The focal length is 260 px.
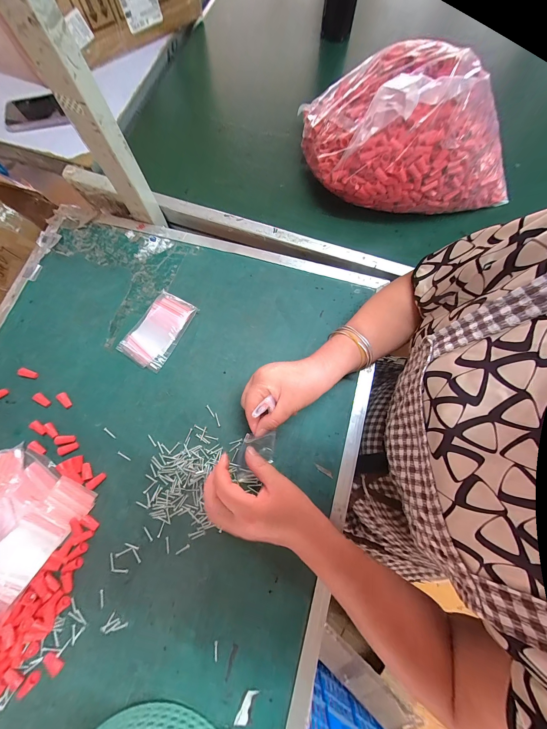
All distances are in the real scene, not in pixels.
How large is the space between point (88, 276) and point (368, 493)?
0.561m

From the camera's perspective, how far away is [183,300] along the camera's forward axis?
407 mm

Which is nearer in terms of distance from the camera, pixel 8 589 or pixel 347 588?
pixel 347 588

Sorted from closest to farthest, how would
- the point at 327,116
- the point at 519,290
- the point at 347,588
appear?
the point at 519,290, the point at 347,588, the point at 327,116

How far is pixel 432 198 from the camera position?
16.01 inches

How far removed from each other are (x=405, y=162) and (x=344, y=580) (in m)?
0.530

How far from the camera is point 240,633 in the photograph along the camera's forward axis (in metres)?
0.315

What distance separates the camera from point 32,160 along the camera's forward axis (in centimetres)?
50.5

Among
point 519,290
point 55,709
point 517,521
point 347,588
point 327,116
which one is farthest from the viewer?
point 327,116

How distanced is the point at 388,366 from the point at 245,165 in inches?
18.03

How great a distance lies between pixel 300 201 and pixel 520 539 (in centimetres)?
51.8

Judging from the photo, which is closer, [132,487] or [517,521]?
[517,521]

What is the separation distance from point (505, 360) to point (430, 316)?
13.2 centimetres

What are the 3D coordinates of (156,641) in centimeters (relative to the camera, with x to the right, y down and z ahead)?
(-14.2, 33.6, 31.4)

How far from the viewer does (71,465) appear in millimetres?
351

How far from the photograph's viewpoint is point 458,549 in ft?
0.677

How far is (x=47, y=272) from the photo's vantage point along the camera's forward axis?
1.438ft

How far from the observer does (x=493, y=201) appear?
0.455 m

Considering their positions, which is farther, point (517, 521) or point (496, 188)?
point (496, 188)

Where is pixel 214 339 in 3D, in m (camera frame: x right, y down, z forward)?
(-0.092, -0.039, 0.404)

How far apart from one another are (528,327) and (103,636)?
54.6cm

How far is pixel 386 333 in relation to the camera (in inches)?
13.61

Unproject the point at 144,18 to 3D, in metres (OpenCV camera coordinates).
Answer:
(-0.260, -0.699, 0.524)
